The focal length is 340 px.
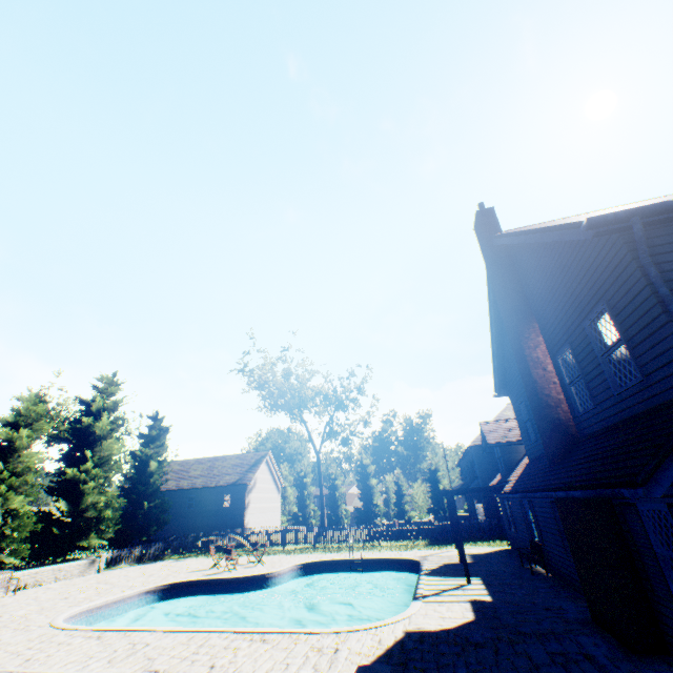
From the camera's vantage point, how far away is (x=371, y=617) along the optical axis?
57.9 feet

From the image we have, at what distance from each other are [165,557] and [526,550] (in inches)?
1006

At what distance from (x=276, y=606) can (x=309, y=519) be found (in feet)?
137

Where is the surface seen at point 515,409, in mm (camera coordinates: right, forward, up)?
(7376, 13844, -3007)

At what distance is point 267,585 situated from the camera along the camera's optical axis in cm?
1705

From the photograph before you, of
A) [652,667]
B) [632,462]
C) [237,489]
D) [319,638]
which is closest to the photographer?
[632,462]

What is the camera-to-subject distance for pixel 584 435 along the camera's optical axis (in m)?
8.26

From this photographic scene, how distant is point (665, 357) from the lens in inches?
203

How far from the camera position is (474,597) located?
10.7 m

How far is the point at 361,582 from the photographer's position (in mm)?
19281

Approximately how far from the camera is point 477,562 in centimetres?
1633

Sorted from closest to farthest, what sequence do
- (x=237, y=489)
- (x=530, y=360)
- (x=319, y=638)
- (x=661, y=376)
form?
(x=661, y=376)
(x=319, y=638)
(x=530, y=360)
(x=237, y=489)

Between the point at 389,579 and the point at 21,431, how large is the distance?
23453 millimetres

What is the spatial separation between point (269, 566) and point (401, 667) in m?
15.1

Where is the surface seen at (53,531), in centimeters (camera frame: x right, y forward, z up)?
(-1853, 2200, -1275)

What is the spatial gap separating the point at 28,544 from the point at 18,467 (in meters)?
4.41

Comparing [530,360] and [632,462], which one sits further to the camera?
[530,360]

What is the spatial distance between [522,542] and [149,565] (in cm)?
2332

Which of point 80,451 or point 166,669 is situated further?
point 80,451

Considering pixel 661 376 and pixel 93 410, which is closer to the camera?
pixel 661 376

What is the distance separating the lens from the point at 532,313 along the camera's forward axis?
10180 millimetres

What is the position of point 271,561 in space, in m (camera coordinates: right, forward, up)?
(-4.04, 21.03, -14.03)

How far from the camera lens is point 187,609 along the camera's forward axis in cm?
1616
